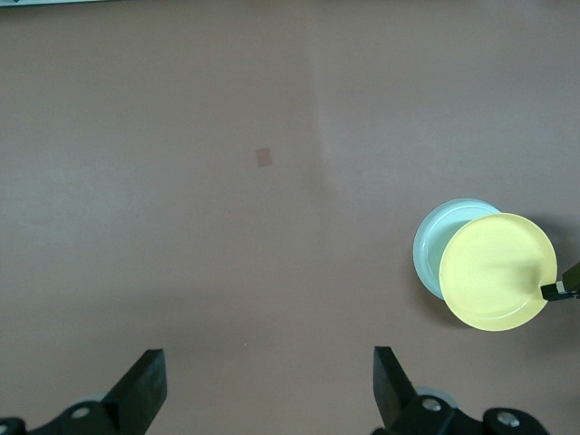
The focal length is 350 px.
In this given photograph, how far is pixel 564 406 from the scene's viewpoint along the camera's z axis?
0.601 metres

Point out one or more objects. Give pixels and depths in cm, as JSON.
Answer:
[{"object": "green plate", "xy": [433, 243], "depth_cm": 57.3}, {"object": "yellow plate", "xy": [497, 270], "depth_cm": 49.8}]

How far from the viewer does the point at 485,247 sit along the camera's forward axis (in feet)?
1.625

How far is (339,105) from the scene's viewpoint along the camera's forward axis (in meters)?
0.591

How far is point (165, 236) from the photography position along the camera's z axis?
0.593 meters

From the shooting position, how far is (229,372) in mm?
595

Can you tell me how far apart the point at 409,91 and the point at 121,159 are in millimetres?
499

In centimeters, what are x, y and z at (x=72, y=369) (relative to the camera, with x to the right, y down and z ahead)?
(-37.5, 25.2, 59.4)

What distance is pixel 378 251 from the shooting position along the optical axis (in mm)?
596

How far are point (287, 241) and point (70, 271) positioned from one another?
37.3 cm

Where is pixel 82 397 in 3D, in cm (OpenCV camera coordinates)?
(-35.8, 30.1, 59.4)

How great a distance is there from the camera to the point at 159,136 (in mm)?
590

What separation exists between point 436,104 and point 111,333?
67.6cm

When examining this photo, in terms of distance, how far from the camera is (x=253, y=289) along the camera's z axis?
0.594 meters

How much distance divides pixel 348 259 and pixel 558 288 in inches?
11.50
